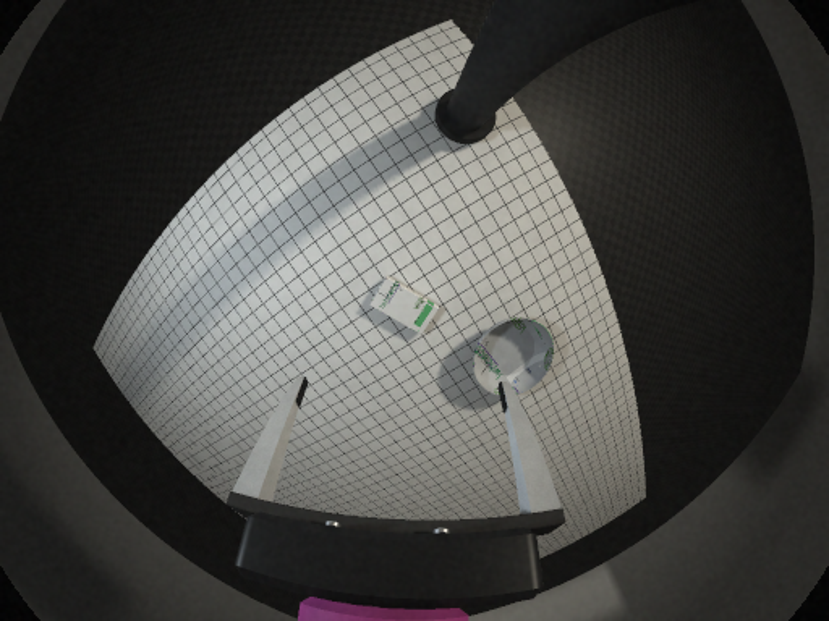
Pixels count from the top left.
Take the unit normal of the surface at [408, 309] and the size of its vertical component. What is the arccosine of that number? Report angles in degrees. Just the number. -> 0
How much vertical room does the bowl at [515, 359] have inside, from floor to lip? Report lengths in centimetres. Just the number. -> 3
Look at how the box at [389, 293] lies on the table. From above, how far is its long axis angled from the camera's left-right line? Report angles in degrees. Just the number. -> 32
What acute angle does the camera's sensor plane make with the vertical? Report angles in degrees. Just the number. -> 72
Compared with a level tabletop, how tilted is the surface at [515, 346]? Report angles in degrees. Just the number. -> 0
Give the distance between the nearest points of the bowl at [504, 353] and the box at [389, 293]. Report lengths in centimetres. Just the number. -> 8
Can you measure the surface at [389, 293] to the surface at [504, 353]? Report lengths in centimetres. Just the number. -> 22
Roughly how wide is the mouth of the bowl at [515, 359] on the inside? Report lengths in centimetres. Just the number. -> 14
